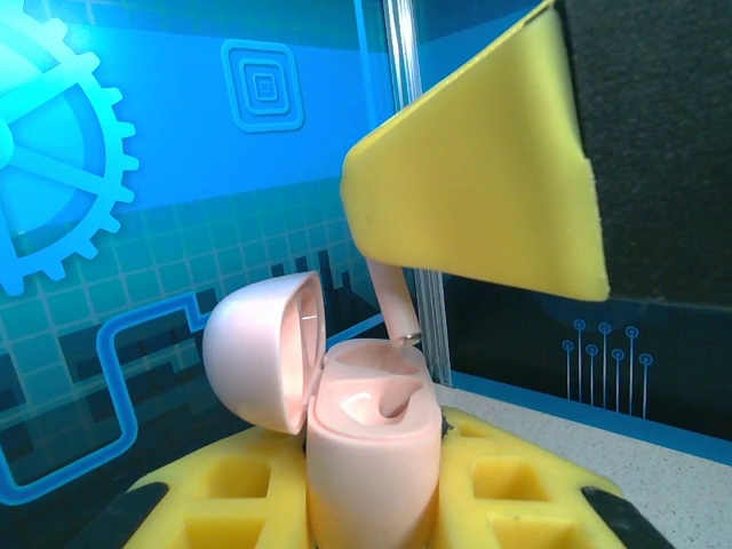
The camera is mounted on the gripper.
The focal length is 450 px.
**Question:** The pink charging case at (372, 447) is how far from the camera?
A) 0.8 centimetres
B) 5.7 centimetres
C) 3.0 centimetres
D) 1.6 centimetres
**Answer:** B

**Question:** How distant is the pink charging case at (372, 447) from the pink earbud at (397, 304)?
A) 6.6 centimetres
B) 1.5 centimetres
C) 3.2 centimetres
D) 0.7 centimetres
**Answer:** C

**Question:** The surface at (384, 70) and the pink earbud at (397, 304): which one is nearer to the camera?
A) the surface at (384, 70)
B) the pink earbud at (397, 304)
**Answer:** B

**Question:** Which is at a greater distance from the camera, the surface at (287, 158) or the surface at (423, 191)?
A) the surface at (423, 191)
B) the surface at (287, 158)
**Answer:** B

